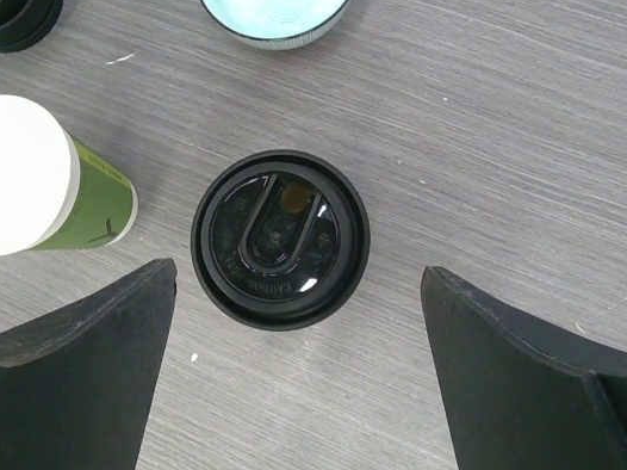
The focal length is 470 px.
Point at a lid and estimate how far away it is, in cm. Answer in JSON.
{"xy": [280, 230], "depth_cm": 21.8}
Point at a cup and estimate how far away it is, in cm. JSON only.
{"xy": [12, 185], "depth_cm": 24.7}
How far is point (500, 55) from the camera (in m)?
0.34
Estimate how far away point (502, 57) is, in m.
0.34
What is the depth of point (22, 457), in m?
0.07
